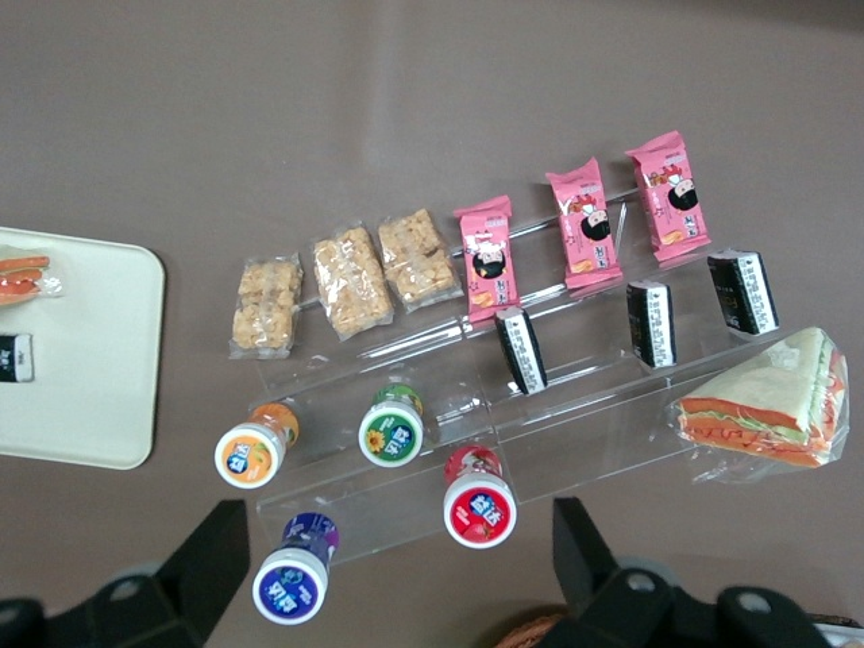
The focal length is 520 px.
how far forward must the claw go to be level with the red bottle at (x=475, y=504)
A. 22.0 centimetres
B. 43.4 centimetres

A.

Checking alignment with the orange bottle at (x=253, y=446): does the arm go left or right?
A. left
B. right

A.

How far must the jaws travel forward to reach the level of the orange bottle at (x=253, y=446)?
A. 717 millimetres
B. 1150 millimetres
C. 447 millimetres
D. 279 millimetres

D.

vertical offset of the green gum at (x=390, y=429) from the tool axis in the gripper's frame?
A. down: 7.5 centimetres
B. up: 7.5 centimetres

A.

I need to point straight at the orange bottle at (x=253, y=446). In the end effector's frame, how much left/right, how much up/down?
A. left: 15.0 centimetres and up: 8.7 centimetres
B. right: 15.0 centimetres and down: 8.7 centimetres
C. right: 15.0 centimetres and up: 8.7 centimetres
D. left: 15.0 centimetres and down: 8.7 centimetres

D.

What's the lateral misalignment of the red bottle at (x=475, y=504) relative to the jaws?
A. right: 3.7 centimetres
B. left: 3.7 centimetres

A.

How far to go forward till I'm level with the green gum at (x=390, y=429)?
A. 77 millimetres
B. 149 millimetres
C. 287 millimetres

C.

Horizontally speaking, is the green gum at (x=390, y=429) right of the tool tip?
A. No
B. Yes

A.

